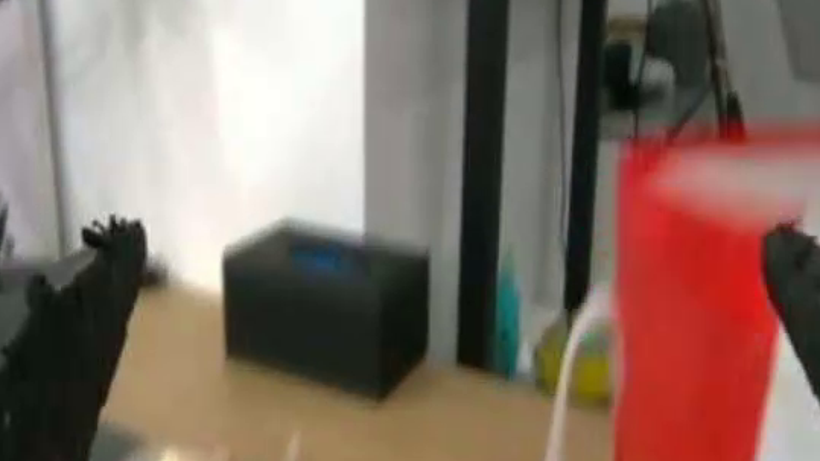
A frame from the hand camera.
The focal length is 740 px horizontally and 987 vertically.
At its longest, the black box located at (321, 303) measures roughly 23 centimetres.
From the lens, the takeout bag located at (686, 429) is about 22 centimetres away.
